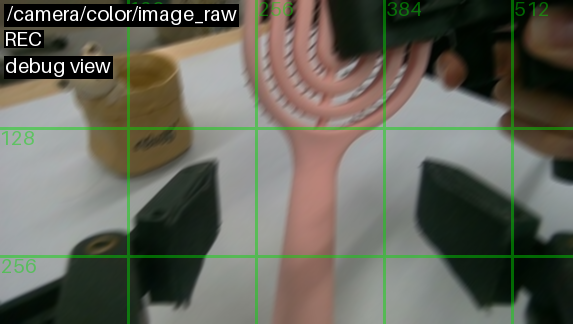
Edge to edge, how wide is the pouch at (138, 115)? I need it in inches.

3.0 in.

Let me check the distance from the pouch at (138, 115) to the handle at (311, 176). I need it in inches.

6.3 in.

